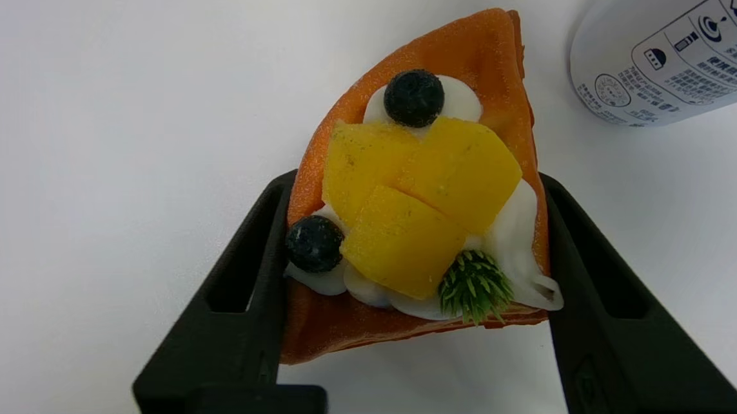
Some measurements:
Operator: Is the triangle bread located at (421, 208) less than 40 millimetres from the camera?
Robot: no
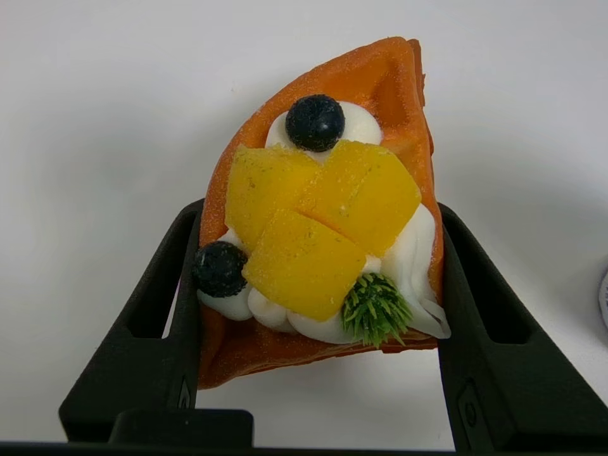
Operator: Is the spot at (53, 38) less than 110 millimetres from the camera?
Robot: no
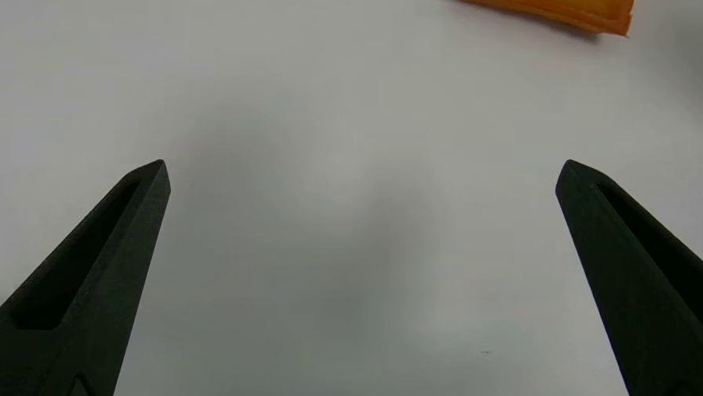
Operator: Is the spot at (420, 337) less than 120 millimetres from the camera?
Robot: no
